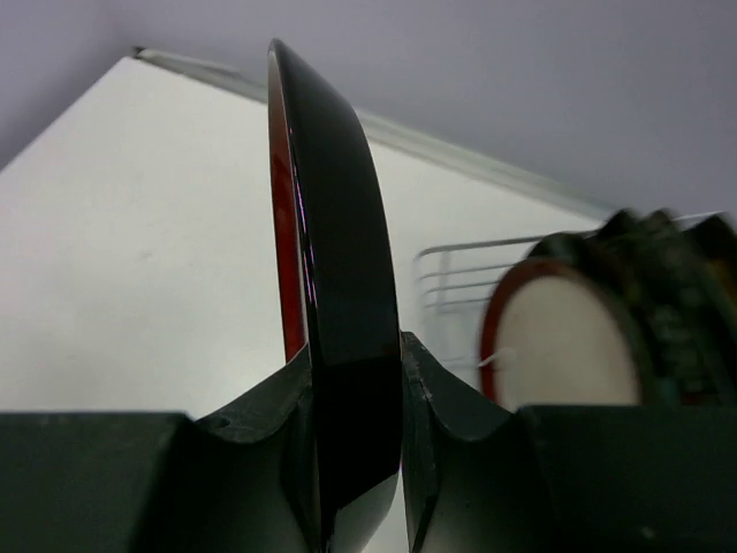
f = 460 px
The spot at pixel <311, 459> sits 95 mm from the camera.
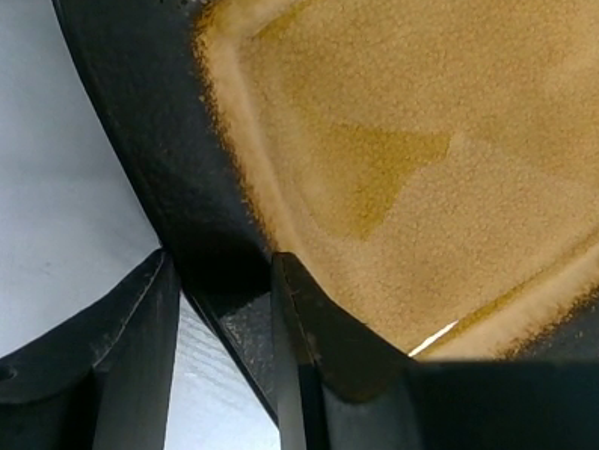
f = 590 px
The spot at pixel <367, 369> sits 77 mm from the camera.
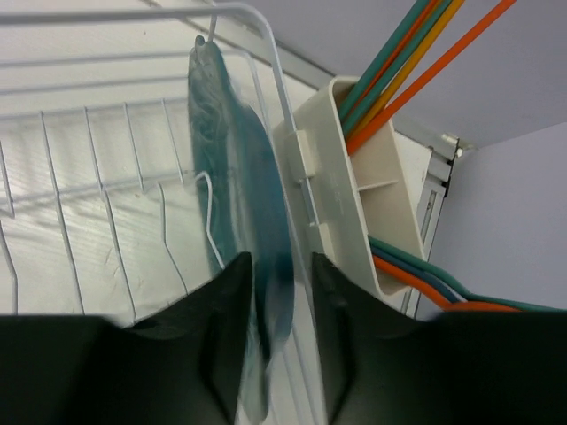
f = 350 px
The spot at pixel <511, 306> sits 157 mm from the camera.
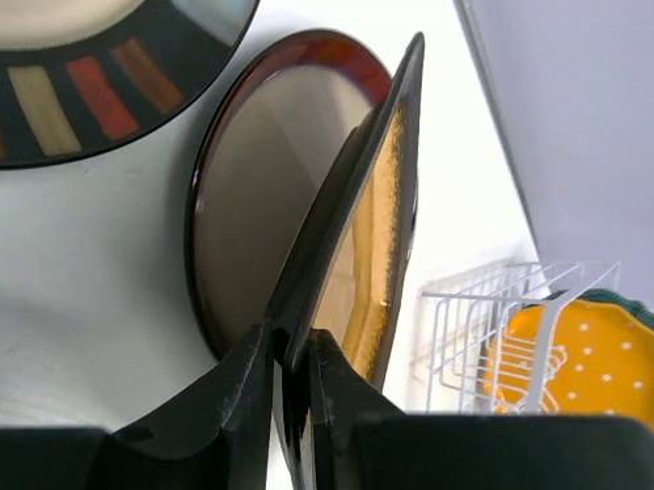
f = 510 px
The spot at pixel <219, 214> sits 240 mm from the camera.
